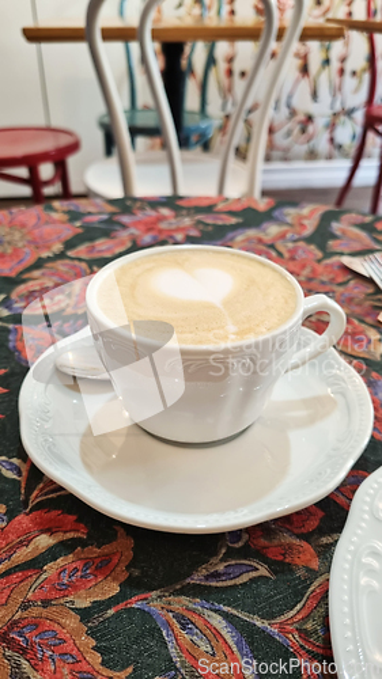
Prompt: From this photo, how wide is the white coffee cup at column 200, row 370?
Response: About 10.3cm

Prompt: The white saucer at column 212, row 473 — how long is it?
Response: About 15.2cm

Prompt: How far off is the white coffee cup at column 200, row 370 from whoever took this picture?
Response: About 30.0cm

